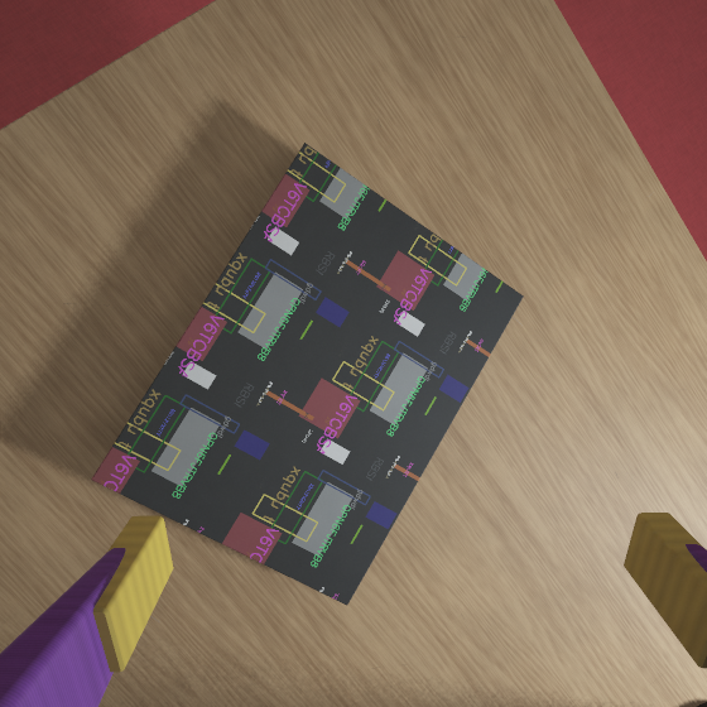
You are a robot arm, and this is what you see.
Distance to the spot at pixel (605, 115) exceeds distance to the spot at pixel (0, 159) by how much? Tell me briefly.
7.4 cm, approximately.
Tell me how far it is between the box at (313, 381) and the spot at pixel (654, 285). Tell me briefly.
About 28.2 cm apart.
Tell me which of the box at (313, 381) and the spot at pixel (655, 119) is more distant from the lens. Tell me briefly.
That's the spot at pixel (655, 119).
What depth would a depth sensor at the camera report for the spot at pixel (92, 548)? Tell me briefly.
Its depth is about 26.5 cm.
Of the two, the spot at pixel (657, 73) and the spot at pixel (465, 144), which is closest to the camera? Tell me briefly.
Going with the spot at pixel (465, 144).
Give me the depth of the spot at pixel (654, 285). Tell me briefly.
Roughly 33.6 cm from the viewpoint.
